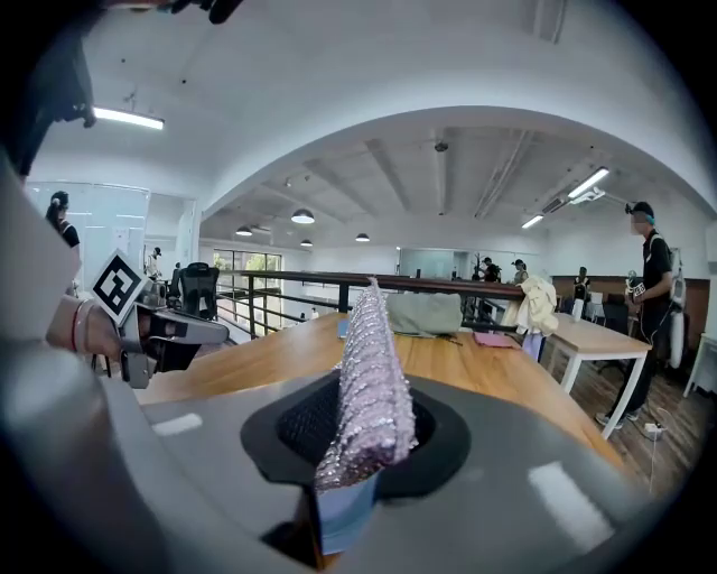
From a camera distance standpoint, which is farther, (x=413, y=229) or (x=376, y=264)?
(x=376, y=264)

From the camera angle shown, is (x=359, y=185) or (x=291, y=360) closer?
(x=291, y=360)

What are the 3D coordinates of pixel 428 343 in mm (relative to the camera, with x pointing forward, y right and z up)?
(617, 271, -222)

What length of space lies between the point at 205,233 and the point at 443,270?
7.96 m

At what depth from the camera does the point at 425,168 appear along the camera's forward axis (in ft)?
10.79

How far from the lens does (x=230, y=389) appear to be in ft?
0.93

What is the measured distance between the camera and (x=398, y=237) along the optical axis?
5762mm

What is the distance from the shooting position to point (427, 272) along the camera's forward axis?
581.7 cm

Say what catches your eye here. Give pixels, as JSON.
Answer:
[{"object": "scrubber", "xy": [366, 377]}]

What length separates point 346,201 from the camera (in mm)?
4895

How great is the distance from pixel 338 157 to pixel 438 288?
3.70 m

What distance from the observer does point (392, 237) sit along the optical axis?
19.139ft

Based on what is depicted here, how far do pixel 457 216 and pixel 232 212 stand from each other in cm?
745.3

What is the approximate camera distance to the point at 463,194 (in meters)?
3.88

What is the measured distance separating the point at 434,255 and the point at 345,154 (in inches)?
168.27

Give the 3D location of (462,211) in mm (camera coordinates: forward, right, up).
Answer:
(4778, 3377, 2484)

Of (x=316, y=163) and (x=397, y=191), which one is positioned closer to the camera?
(x=316, y=163)

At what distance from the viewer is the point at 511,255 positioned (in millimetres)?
4199
